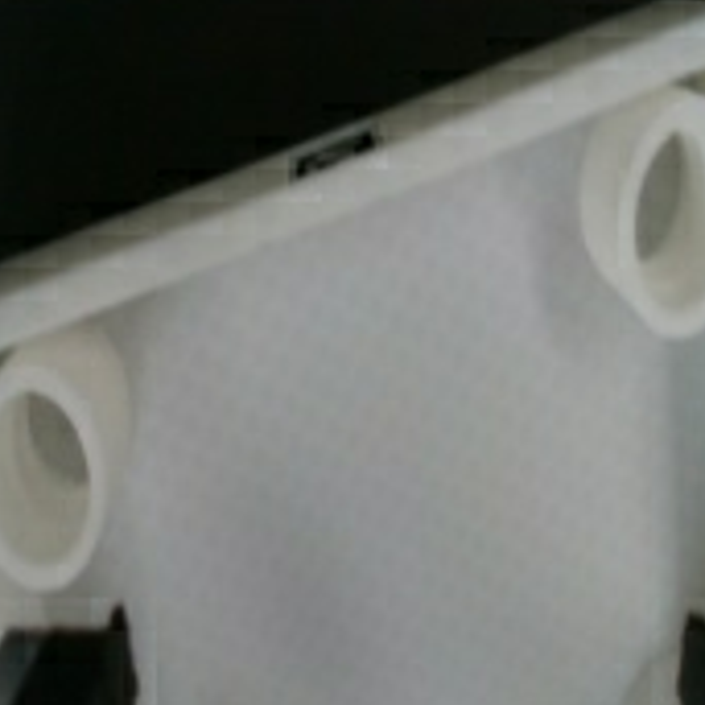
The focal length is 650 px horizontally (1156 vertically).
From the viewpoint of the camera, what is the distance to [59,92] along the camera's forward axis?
0.568 feet

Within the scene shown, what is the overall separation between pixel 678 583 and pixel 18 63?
0.211 m

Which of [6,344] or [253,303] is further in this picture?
[253,303]

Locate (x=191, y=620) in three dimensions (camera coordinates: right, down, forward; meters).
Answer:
(-0.049, 0.046, 0.200)

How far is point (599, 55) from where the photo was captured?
156 mm

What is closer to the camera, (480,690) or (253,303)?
(253,303)

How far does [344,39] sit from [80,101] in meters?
0.071

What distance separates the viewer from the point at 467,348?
19.0cm

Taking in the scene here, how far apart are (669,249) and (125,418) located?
6.01 inches

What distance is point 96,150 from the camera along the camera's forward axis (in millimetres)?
176

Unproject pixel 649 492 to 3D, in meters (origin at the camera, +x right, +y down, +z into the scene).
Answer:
(0.091, 0.024, 0.201)

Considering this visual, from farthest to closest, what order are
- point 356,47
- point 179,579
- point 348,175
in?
point 179,579
point 356,47
point 348,175

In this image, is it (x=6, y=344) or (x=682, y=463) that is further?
(x=682, y=463)

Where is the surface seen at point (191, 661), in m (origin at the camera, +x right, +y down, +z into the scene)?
(-0.049, 0.053, 0.202)

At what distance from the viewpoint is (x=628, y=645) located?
210 millimetres

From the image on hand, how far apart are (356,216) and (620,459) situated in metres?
0.091

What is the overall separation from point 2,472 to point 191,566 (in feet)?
0.177

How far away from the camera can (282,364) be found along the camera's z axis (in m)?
0.187

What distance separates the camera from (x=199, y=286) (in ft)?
0.598

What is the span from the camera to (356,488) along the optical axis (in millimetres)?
195

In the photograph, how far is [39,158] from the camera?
6.92 inches

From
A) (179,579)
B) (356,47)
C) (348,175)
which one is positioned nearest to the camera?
(348,175)

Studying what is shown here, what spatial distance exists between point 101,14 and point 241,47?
0.119ft
